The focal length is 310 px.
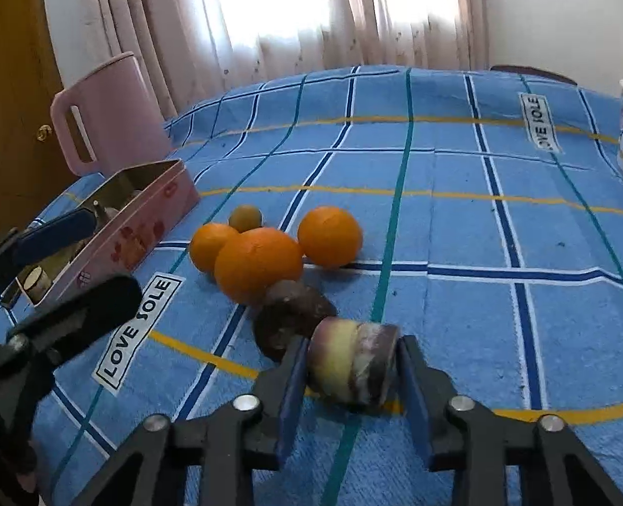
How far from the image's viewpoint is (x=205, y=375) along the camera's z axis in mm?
143

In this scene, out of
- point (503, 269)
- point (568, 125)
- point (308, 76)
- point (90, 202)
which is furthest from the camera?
point (308, 76)

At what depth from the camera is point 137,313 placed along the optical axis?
0.624 ft

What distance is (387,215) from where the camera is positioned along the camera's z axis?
0.20 m

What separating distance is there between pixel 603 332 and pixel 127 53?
64.3 centimetres

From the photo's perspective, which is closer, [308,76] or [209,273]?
[209,273]

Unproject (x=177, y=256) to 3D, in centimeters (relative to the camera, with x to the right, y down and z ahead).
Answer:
(-10.7, 0.2, 22.9)

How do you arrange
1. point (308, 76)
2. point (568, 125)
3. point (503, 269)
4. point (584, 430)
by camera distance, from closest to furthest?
point (584, 430)
point (503, 269)
point (568, 125)
point (308, 76)

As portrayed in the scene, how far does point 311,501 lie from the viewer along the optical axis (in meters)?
0.09

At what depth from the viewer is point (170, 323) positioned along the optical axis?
0.18 metres

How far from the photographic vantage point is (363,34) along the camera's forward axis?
3.873 feet

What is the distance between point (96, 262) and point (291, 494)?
21.5cm

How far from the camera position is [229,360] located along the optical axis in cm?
14.8

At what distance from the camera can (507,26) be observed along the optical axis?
1462 millimetres

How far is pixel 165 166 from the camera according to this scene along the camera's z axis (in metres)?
0.29

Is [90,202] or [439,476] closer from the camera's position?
[439,476]

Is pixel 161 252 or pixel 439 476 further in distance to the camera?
pixel 161 252

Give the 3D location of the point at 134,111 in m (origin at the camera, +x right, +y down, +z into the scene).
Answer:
(-0.300, -0.232, 0.411)

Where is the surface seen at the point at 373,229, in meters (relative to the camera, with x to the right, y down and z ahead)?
(0.040, -0.015, 0.198)

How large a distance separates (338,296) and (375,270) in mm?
27

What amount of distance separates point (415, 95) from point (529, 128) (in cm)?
14.3

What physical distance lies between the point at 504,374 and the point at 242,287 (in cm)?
13.0

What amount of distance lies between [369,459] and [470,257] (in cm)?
12.0
